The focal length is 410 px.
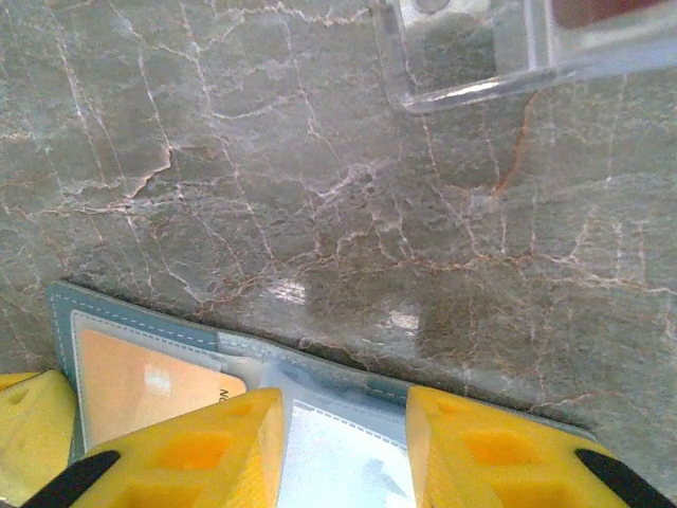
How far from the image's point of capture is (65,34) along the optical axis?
0.096 m

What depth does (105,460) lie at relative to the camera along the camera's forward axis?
0.203 ft

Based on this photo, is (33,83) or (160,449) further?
(33,83)

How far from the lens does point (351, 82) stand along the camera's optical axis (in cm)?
8.4

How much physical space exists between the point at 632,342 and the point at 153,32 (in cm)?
12.5

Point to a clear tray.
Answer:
[476, 53]

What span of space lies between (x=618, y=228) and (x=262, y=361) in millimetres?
92

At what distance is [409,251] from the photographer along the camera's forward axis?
9.5 cm

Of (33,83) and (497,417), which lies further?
(33,83)

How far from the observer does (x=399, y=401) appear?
0.108m

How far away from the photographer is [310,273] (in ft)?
0.338

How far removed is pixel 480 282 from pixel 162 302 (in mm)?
87

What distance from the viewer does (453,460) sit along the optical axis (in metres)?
0.061

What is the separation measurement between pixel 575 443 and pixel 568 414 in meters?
0.040

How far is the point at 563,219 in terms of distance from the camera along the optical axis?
0.276 feet

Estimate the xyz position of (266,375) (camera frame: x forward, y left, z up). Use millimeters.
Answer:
(115, 21, -35)

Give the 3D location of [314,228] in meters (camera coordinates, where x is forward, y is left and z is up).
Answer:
(0.098, 0.007, 0.005)

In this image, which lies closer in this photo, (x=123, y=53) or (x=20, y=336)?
(x=123, y=53)
